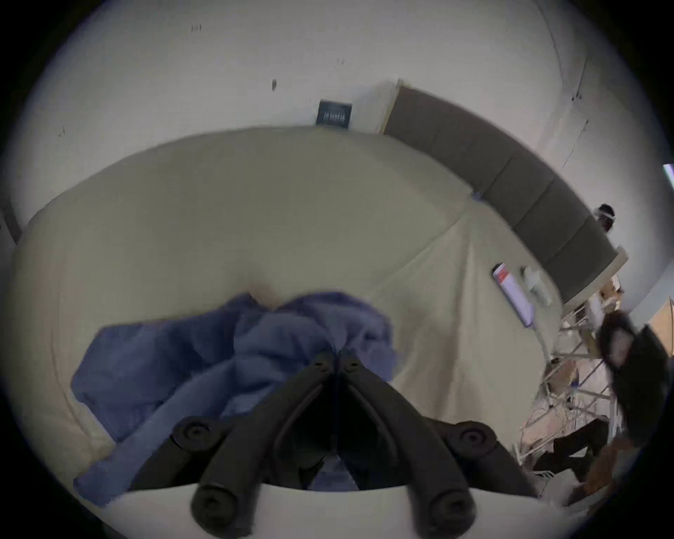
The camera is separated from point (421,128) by 26 inches.
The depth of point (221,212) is 10 inches.
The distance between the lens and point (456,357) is 8 inches.
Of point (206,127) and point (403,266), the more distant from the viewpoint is point (206,127).
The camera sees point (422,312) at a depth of 9 inches.
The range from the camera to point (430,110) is 24 inches.
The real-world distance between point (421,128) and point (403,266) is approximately 31 inches.
